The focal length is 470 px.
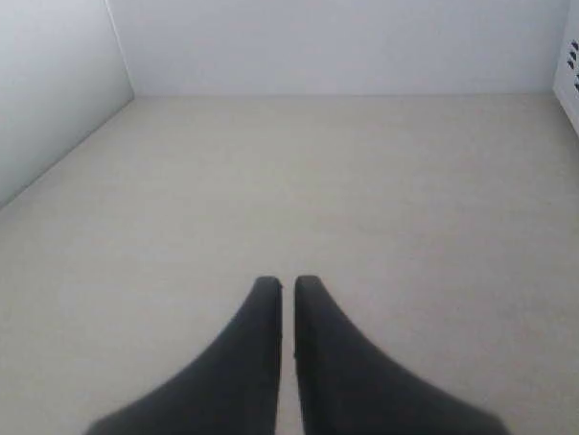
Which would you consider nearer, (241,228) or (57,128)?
(241,228)

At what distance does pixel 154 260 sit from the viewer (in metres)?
0.428

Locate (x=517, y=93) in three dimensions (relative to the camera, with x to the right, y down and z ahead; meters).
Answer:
(0.303, -0.165, 0.629)

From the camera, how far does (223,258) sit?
0.420 meters

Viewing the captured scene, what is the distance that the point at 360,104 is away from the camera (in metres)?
0.668

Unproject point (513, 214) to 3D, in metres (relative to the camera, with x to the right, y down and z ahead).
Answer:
(0.200, -0.003, 0.426)

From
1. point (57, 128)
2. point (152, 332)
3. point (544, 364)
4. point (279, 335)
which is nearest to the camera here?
point (279, 335)

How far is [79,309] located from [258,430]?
1.239ft

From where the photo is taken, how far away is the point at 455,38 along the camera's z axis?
0.607 metres

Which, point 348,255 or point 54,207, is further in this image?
point 54,207

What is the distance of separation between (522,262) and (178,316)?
272mm

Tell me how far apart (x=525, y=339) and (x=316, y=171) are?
276mm

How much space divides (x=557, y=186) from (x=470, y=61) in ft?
0.794

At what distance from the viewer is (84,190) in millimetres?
552

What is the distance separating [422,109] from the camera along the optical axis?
2.056 feet

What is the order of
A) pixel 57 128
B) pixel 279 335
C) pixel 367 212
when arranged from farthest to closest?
pixel 57 128 > pixel 367 212 > pixel 279 335

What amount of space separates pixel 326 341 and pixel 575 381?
0.907ft

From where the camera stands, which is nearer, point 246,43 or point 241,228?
point 241,228

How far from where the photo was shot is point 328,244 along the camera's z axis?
0.420m

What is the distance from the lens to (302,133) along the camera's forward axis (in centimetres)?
61.1

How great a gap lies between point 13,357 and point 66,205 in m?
0.214

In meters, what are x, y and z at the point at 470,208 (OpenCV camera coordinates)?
(0.167, -0.008, 0.440)

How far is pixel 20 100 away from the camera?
57.4cm
